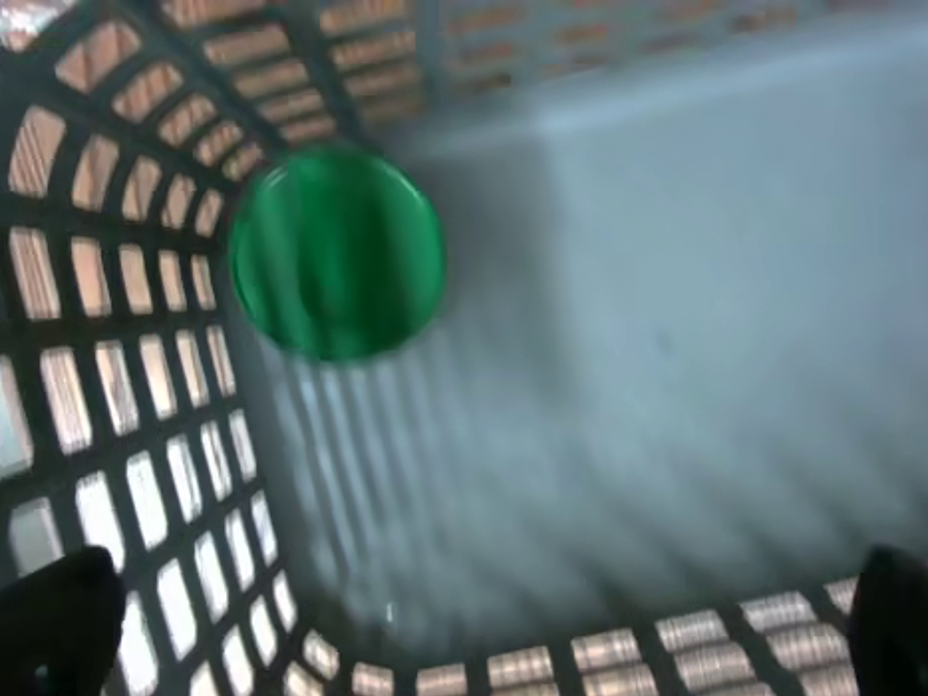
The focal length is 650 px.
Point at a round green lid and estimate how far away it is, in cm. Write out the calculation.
Location: (334, 229)
Edge pixels: (337, 146), (337, 358)
Size in pixels = 358 − 146 = 212 px
True size ≈ 6.4 cm
Distance = focal length × true size ÷ size in pixels = 650 × 6.4 ÷ 212 = 19.6 cm
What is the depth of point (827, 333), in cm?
27.8
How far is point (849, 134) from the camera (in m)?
0.269
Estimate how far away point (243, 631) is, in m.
0.232
